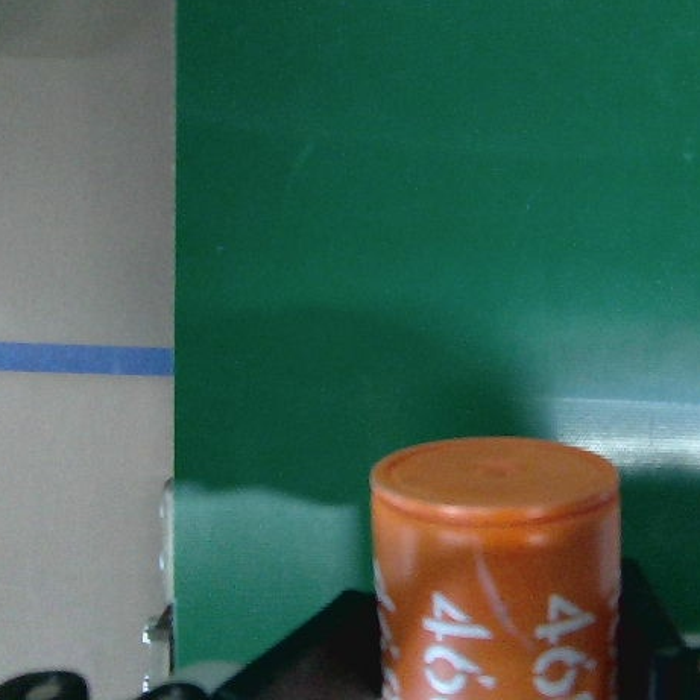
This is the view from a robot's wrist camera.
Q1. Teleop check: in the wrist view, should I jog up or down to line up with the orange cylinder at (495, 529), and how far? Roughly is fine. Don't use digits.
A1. Up: three centimetres.

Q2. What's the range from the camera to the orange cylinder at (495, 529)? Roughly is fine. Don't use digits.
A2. Twelve centimetres.

